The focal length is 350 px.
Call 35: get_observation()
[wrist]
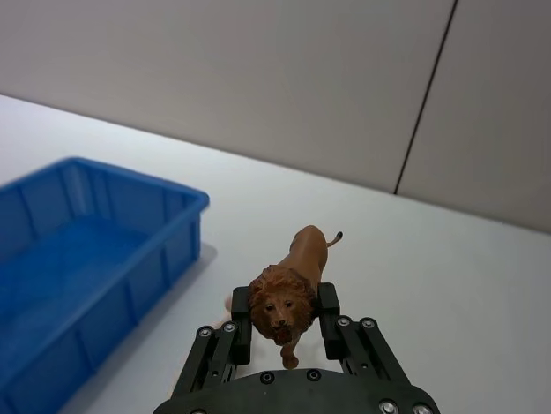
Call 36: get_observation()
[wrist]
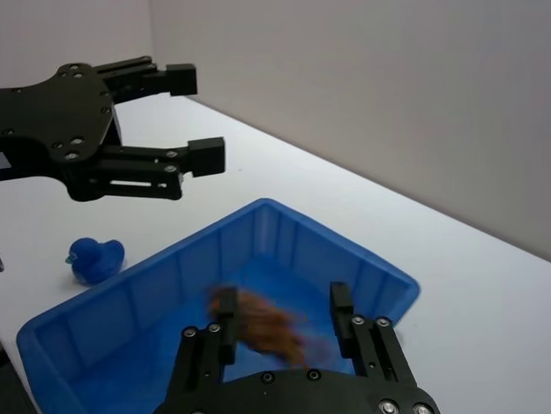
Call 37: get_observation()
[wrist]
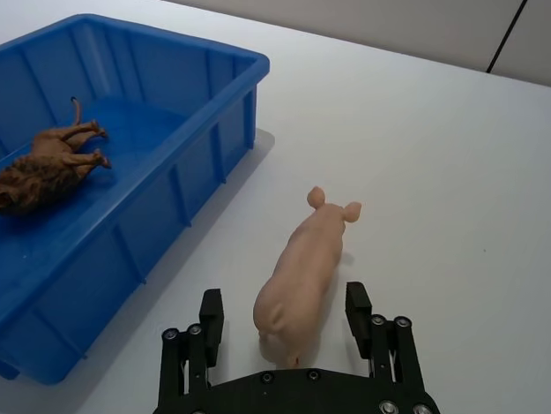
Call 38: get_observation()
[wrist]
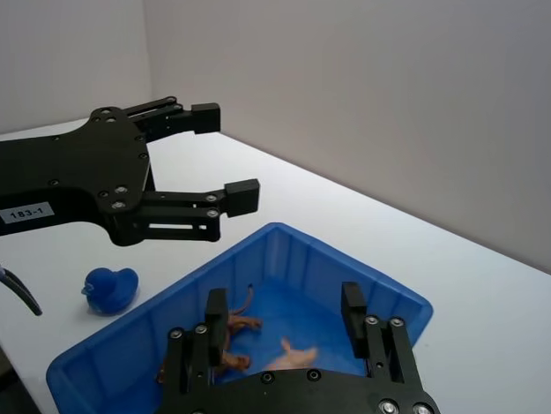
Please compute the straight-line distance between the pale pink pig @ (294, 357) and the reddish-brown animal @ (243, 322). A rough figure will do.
About 2 in.
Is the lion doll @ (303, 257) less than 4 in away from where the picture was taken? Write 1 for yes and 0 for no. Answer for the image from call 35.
0
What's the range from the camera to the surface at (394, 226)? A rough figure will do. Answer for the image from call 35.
About 18 in.
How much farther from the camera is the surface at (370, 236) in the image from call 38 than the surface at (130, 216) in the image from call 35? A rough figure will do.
4 in.
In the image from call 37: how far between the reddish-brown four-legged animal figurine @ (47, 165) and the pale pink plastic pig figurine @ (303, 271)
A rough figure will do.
About 7 in.
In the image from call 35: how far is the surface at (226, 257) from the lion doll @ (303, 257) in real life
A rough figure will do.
About 9 in.
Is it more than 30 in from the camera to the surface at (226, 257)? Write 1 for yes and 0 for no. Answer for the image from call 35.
0
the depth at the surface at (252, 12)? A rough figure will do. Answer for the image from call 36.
About 23 in.
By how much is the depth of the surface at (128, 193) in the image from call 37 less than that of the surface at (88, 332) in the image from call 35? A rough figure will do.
3 in.
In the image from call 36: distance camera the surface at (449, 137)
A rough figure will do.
About 18 in.
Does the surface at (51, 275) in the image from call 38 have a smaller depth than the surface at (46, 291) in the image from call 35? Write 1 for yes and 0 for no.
0
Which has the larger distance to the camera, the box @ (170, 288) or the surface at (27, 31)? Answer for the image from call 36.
The surface at (27, 31).
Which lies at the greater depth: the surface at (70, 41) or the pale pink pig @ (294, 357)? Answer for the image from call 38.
The surface at (70, 41).
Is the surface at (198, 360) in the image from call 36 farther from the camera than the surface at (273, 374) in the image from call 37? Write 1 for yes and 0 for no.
1
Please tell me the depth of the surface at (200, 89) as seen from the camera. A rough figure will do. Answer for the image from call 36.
About 30 in.
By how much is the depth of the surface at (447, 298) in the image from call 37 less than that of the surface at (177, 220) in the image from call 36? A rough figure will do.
9 in.
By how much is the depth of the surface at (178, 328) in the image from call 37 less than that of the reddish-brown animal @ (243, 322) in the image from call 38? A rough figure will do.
5 in.
